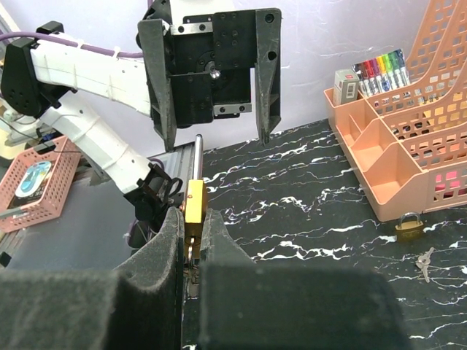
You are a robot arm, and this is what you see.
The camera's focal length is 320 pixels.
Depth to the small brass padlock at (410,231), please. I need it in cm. approx. 46.0 cm
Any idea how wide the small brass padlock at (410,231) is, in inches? approx. 1.5 in
